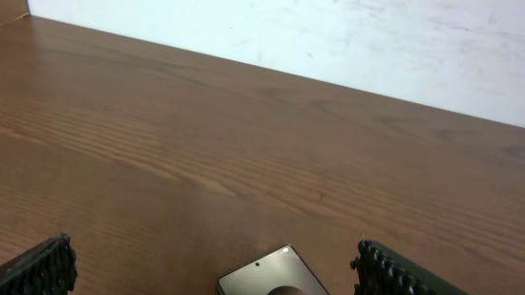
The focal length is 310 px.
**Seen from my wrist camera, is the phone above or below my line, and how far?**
About 13.5 cm down.

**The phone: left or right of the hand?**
Hmm, right.

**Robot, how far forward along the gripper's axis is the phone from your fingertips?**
The phone: 9.8 cm.

